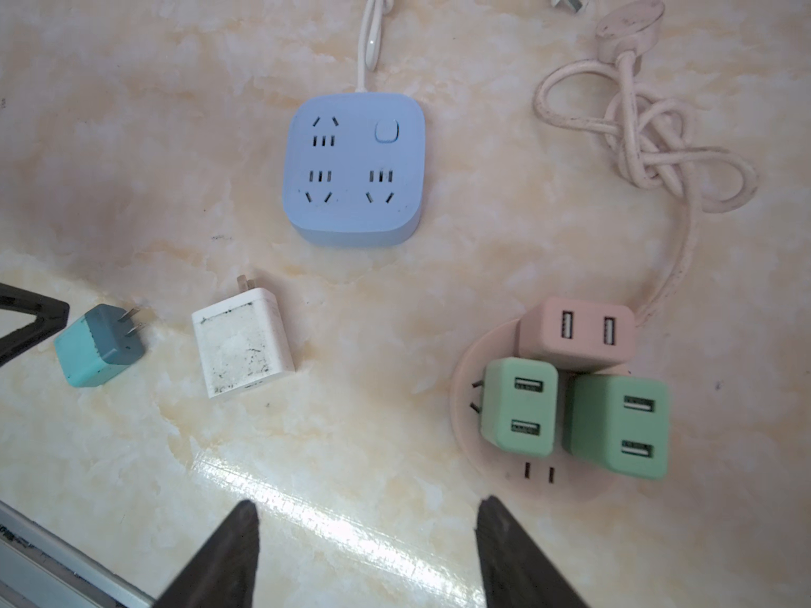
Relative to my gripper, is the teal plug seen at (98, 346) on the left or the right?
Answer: left
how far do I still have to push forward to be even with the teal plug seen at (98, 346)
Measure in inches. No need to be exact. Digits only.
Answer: 6
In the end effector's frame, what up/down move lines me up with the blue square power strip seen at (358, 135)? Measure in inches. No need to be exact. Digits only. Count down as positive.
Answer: -3
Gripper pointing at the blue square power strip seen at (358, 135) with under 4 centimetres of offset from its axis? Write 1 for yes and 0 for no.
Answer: 0
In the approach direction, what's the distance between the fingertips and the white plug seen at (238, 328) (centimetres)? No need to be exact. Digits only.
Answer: 14
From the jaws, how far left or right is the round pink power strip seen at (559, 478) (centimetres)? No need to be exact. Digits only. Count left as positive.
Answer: -11
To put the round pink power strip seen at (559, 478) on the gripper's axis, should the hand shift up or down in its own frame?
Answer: down
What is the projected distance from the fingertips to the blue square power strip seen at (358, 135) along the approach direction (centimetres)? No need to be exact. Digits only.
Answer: 21
